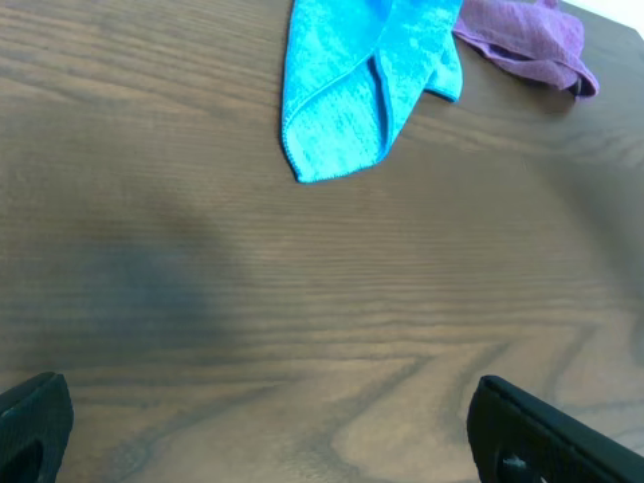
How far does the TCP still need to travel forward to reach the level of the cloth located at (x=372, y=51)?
Looks like 35.7cm.
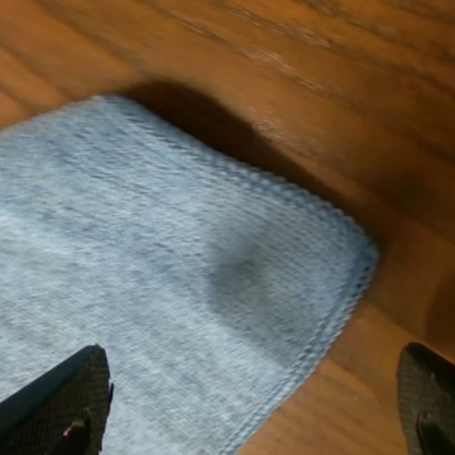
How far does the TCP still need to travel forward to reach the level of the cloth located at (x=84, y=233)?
Looks like 3.7cm.
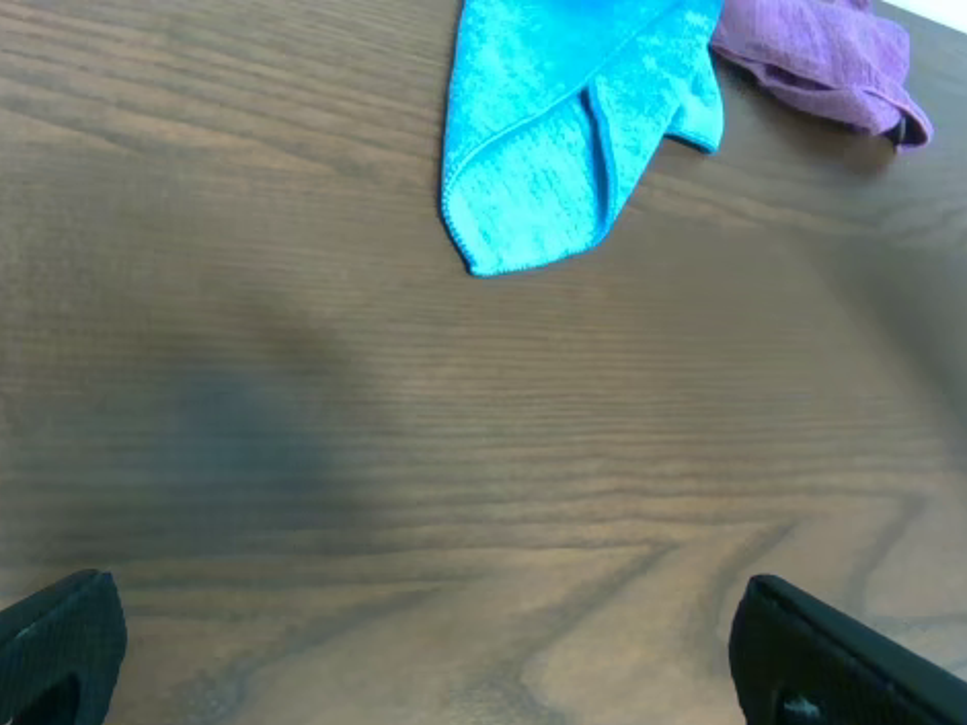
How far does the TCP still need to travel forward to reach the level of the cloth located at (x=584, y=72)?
Looks like 35.9cm.
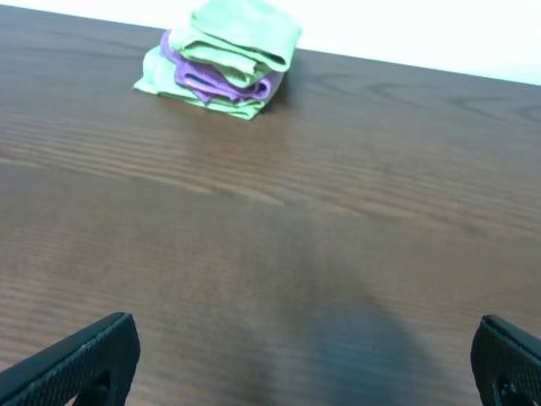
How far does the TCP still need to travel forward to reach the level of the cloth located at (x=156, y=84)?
Looks like 36.9cm.
